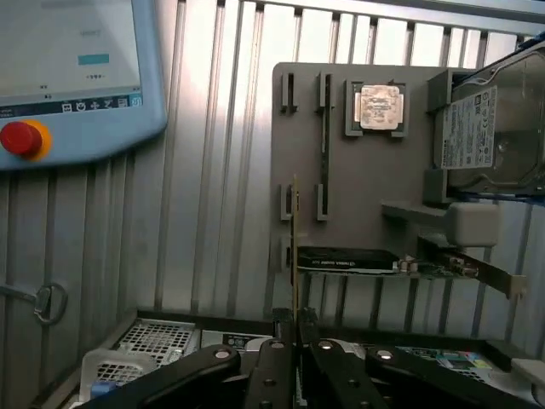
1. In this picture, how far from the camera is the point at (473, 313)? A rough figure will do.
Around 38 centimeters.
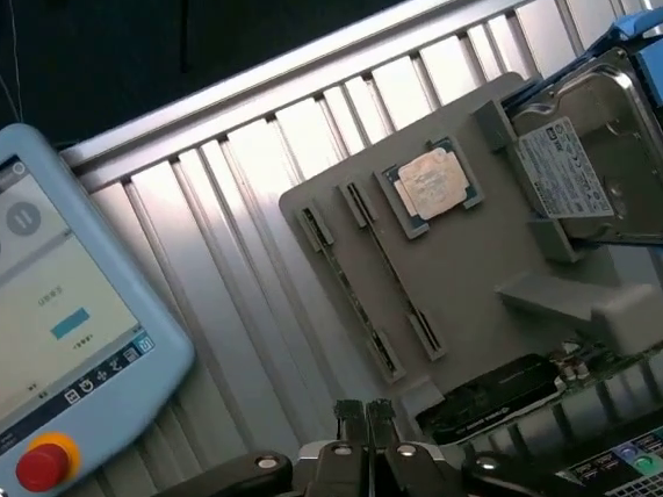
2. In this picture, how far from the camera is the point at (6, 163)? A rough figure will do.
Around 32 centimeters.
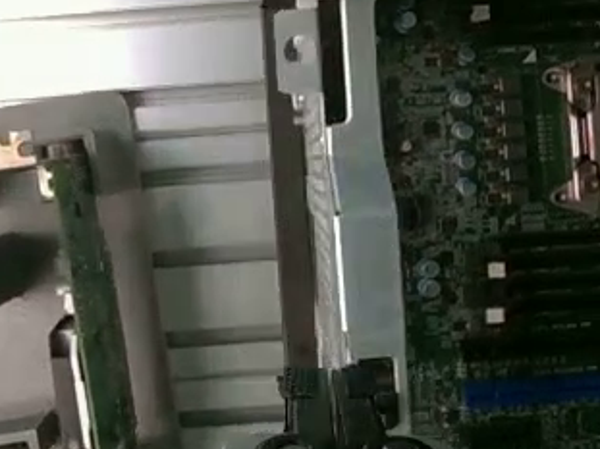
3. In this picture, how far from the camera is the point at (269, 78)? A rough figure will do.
Around 35 centimeters.
